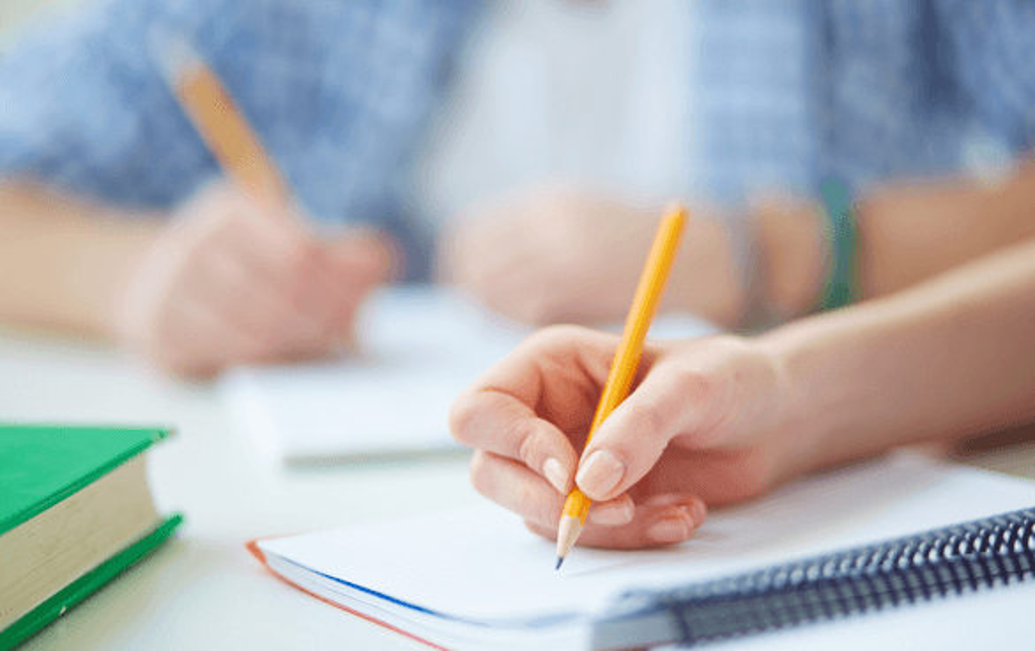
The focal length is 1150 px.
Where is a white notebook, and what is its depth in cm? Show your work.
Location: (386, 379)
Edge pixels: (241, 425), (708, 326)
Apparent size = √((708 - 241)² + (425 - 326)²) = 477 px
Physical size ≈ 19.8 cm
Depth = focal length · physical size / apparent size = 1150 · 19.8 / 477 = 47.7 cm
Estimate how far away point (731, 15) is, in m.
0.712
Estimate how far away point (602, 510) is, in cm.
29.0
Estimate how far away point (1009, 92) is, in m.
0.666
